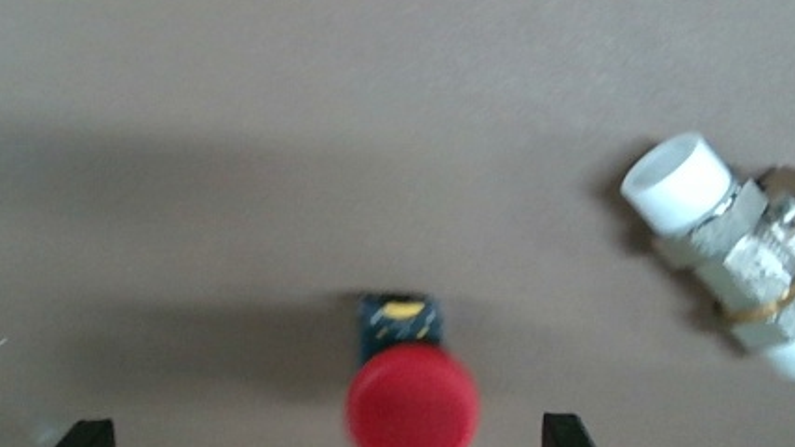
Suppose the arm on whichever side of the frame is closer handles the fitting at (740,257). Is that the left-side arm?
no
Suppose a light puff of air blows the red button at (412,410) slightly toward the camera's right. Do the red button at (412,410) and the fitting at (740,257) end up further apart or closer together?
closer together
Would a line sliding down from the top of the photo reach the red button at (412,410) before the fitting at (740,257)?
no
In a coordinate system for this image where y increases upward, would the red button at (412,410) get a lower y value than the fitting at (740,257)?
yes
